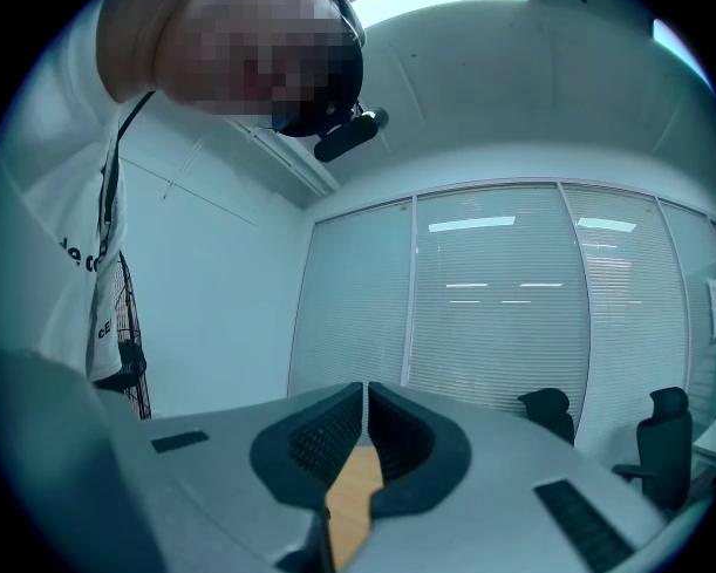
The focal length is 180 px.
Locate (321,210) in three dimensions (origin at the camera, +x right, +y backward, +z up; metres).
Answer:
(-0.348, -1.599, 0.727)

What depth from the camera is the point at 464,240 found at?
0.85m

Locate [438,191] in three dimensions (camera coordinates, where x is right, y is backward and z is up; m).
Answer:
(0.504, -0.977, 0.604)

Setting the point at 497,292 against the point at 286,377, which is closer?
the point at 497,292

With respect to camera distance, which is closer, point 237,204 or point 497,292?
point 497,292

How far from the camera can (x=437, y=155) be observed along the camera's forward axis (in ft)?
3.52

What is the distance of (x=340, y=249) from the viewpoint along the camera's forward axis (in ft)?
4.31

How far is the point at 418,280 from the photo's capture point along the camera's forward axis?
945 mm

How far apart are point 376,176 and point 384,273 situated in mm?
913

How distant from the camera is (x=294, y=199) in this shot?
162.4cm

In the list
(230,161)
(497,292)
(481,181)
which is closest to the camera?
(497,292)

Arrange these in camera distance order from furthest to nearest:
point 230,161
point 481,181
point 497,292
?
point 230,161 > point 481,181 > point 497,292

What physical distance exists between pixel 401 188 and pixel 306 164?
2.880 feet

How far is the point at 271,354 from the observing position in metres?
1.43

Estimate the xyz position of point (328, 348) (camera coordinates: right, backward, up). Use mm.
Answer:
(-201, -1147, -421)

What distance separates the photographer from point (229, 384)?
111.8cm

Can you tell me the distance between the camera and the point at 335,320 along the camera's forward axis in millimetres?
1173

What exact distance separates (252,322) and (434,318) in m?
1.39

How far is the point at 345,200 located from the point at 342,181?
0.873 feet

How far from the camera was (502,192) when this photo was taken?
2.566ft

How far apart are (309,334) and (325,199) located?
124.5cm

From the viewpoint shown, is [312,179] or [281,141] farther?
[312,179]

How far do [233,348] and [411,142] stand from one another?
2.28 m
